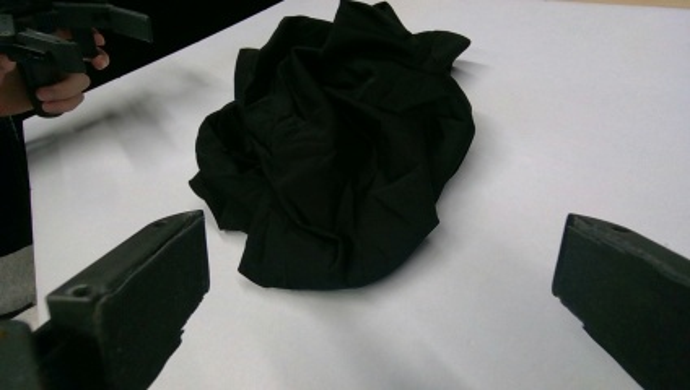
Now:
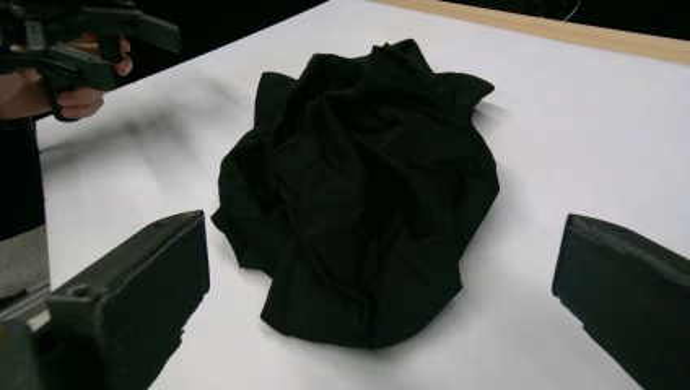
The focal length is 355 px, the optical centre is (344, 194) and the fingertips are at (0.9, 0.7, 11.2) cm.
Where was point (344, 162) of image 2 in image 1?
[315, 111]
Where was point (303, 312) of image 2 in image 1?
[279, 260]
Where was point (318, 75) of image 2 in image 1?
[288, 36]
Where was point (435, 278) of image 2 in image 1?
[411, 216]
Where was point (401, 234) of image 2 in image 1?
[377, 179]
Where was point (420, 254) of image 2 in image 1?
[396, 195]
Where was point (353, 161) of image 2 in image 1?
[324, 109]
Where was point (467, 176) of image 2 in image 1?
[442, 119]
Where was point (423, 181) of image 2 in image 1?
[394, 122]
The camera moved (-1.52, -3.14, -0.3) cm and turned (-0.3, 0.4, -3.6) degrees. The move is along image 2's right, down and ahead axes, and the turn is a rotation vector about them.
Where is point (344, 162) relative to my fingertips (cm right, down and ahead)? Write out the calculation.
Same point in image 1: (315, 111)
Lens distortion: small
Without the rotation = (315, 111) rotated by (0.3, -0.4, 3.6) degrees = (318, 107)
Shift in y = 107 - 162 = -55 px
Pixels from centre = 107 - 194 = -87 px
Depth = (focal length × move down - pixels from centre × move ahead) / shift = (355 × (-3.14) - (-87) × (-0.3)) / (-55) = (-1114.7 - 26.1) / (-55) = -1140.8 / (-55) = 20.7 cm
Right of the camera = (x - centre x) × depth / focal length = (344 - 344) × 20.7 / 355 = 0.0 cm
Down from the camera = (y - centre y) × depth / focal length = (162 - 194) × 20.7 / 355 = -1.9 cm
From the fingertips = (right, down, depth) - fingertips = (0.0, -1.9, 20.7) - (0.9, 0.7, 11.2) = (-0.9, -2.6, 9.5) cm
Between the fingers? no
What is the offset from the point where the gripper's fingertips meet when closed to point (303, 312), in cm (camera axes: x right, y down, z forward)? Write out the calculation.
Same point in image 1: (279, 260)
Lens distortion: small
Without the rotation = (279, 260) rotated by (0.3, -0.4, 3.6) degrees = (273, 254)
Shift in y = 254 - 312 = -58 px
Pixels from centre = 254 - 194 = 60 px
Depth = (focal length × move down - pixels from centre × move ahead) / shift = (355 × (-3.14) - 60 × (-0.3)) / (-58) = (-1114.7 - (-18)) / (-58) = -1096.7 / (-58) = 18.9 cm
Right of the camera = (x - centre x) × depth / focal length = (303 - 344) × 18.9 / 355 = -2.2 cm
Down from the camera = (y - centre y) × depth / focal length = (312 - 194) × 18.9 / 355 = 6.3 cm
From the fingertips = (right, down, depth) - fingertips = (-2.2, 6.3, 18.9) - (0.9, 0.7, 11.2) = (-3.1, 5.6, 7.7) cm
Between the fingers? no
